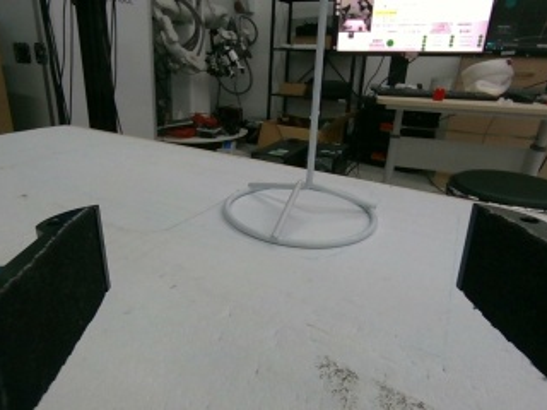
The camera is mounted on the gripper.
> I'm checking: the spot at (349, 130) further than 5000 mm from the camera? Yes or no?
no
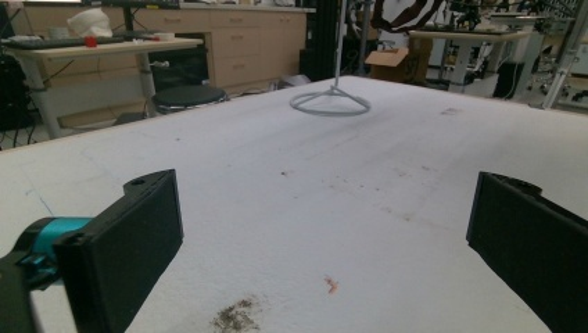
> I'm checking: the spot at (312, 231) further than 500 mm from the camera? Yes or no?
no
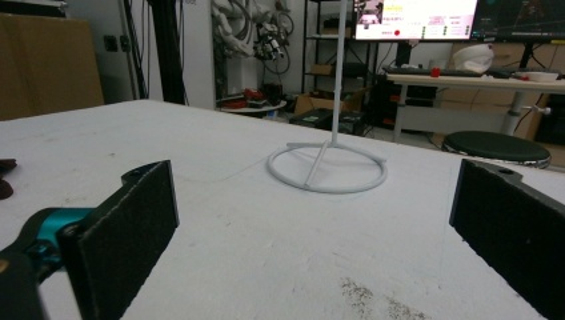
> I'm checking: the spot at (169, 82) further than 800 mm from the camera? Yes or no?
yes
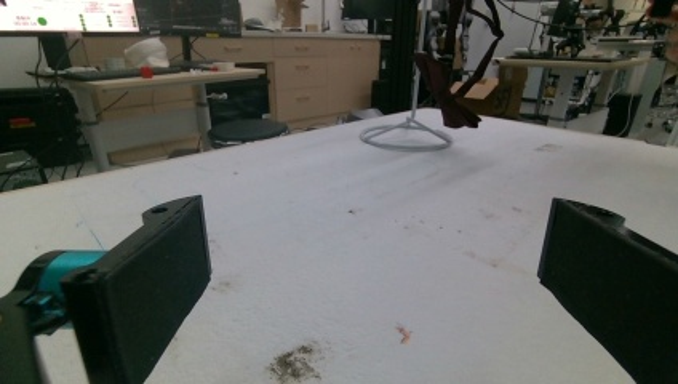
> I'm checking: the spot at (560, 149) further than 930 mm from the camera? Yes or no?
no
